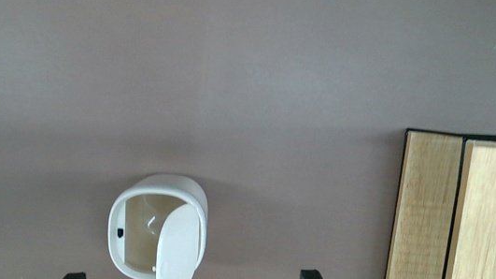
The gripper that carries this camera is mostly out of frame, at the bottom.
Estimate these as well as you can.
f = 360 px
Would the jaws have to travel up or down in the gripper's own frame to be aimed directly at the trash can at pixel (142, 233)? Down.
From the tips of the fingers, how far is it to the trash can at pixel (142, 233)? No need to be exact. 17 in.
